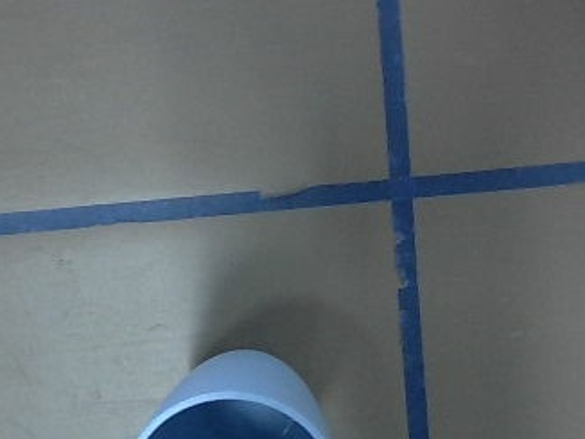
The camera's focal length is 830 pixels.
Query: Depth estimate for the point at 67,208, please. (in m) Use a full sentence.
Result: The distance between the camera and the point at 67,208 comes out to 0.386 metres.
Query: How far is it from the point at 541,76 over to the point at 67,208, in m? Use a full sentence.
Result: The distance separating the point at 541,76 and the point at 67,208 is roughly 0.223 metres.
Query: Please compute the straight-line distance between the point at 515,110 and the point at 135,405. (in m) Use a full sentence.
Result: The point at 515,110 and the point at 135,405 sit about 0.225 metres from each other.
